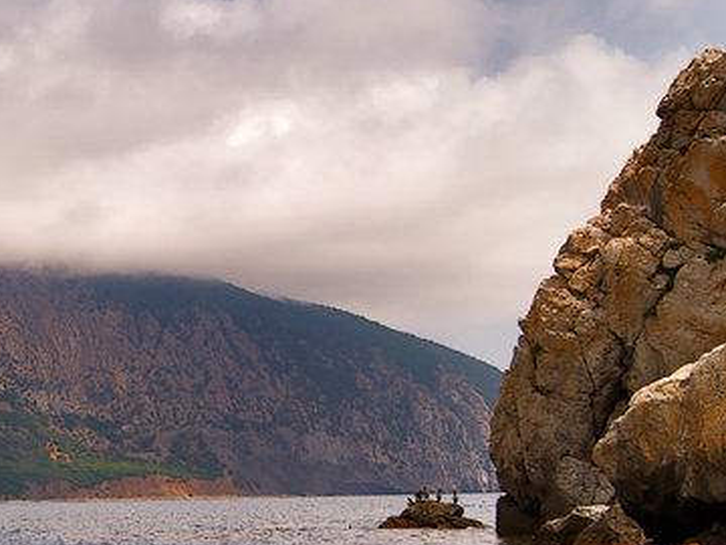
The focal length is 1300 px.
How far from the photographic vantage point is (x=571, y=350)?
69.1 metres

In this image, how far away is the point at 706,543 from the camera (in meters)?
54.2

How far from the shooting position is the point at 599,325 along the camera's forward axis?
68.5 meters

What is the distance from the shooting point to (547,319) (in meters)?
69.7

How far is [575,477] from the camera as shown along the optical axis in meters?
69.9

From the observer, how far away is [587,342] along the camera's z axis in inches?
2699

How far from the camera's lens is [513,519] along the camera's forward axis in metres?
76.4

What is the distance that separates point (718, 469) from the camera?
50.0m

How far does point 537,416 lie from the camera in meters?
70.8
